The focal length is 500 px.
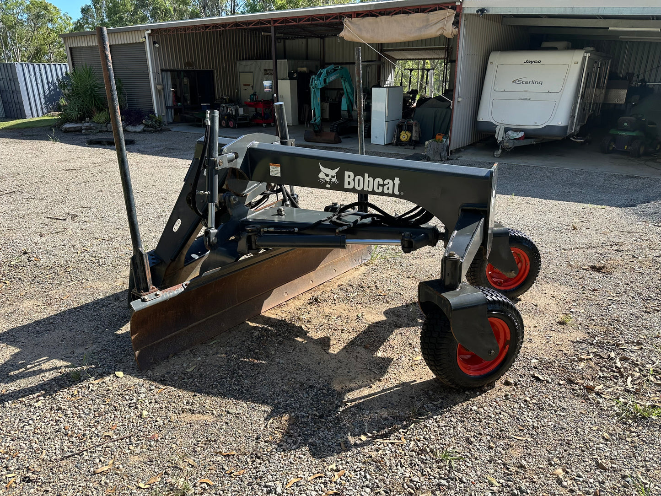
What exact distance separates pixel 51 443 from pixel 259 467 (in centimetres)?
114

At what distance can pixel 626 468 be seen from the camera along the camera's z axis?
2447mm

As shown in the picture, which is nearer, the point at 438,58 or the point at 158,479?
the point at 158,479

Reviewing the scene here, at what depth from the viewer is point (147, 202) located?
292 inches

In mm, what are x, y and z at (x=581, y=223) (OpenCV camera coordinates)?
(3183, -304, 6359)

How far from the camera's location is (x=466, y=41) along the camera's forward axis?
36.2ft

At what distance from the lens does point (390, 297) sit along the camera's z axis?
170 inches

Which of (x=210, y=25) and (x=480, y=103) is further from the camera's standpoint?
(x=210, y=25)

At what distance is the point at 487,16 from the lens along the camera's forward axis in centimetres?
1159

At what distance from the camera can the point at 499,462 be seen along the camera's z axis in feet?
8.21

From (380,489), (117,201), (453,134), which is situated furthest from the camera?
(453,134)

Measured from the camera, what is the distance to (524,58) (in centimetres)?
1112

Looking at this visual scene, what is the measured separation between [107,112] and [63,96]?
611 centimetres

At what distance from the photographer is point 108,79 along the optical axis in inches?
108

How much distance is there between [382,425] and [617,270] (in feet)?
10.8

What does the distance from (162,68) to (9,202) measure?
447 inches

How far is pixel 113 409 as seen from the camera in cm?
291

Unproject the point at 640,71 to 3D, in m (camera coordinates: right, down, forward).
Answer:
(9.84, -5.60, 15.95)

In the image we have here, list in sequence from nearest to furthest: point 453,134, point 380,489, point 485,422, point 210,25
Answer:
point 380,489, point 485,422, point 453,134, point 210,25

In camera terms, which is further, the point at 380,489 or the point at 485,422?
the point at 485,422

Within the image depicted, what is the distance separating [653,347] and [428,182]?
205 cm

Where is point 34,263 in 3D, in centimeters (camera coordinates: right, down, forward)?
(-299, 16, 508)

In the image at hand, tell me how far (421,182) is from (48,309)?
321 centimetres
